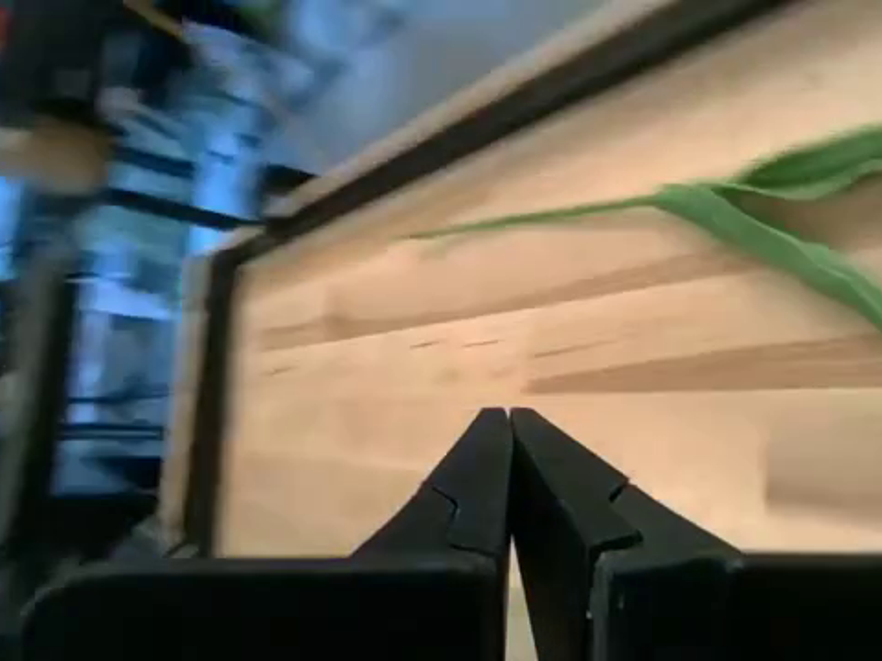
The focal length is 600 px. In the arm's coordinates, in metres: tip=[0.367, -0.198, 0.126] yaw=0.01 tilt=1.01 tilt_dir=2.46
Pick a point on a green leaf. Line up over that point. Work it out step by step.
Green leaf: at (814, 259)
Spot straight below the gripper: (814, 444)
Offset right in the picture ~ 0.010 m
Offset up in the picture ~ 0.059 m
Picture right, in the arm's axes = (cos(yaw), sin(yaw)) = (cos(0.01), sin(0.01)) = (1.000, 0.010)
Picture up, in the arm's axes = (-sin(yaw), cos(yaw)) = (-0.010, 1.000)
Move = offset right * picture right + offset up * picture up = 0.010 * (1.000, 0.010) + 0.059 * (-0.010, 1.000) = (0.009, 0.059) m
New position = tip + move = (0.367, -0.198) + (0.009, 0.059) = (0.376, -0.139) m
Distance to move = sqrt(0.009**2 + 0.059**2) = 0.060 m
Already lined up (within 0.02 m)? 0.060 >= 0.02, so no
